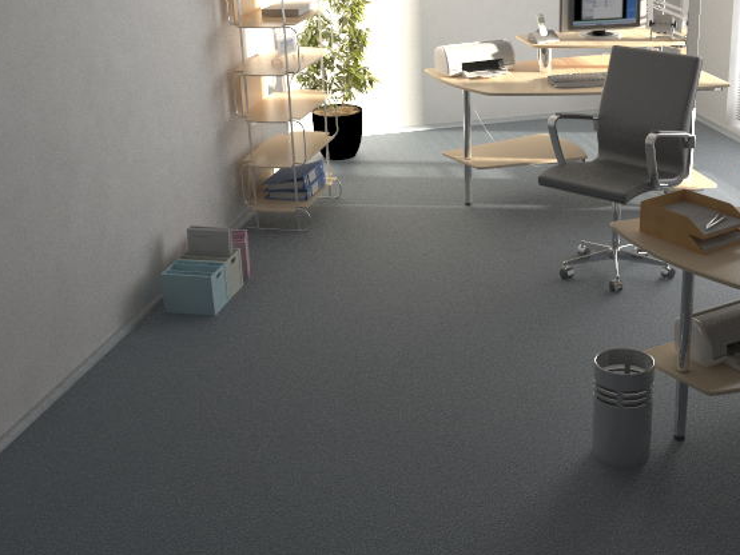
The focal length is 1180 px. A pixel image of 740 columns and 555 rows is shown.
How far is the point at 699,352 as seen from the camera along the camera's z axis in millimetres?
4180

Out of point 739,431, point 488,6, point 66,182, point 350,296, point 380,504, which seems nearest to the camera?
point 380,504

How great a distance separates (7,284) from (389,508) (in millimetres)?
1676

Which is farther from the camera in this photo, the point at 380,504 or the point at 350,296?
the point at 350,296

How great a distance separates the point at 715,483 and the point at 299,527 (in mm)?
1417

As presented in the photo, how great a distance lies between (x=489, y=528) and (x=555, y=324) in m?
1.60

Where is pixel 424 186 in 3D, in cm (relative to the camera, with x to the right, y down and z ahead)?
(33, -56, 719)

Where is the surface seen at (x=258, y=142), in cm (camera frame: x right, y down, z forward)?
(-64, -79, 690)

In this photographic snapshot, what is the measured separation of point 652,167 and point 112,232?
95.3 inches

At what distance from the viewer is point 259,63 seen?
6459 millimetres

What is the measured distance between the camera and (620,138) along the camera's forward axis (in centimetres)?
574

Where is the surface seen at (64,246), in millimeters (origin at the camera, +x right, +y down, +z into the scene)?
(-1228, -128, 4877)

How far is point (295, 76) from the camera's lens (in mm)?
8097

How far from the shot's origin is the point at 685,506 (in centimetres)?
388

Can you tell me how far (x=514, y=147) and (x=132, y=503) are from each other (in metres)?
3.59

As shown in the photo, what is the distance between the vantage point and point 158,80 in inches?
220

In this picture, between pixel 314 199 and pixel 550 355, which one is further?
pixel 314 199

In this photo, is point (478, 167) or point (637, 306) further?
point (478, 167)

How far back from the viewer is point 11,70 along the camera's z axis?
4.43m

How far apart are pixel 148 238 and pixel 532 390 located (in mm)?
2010

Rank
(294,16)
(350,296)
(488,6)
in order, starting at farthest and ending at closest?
(488,6), (294,16), (350,296)

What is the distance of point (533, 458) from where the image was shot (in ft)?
13.8

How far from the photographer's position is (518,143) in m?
6.97
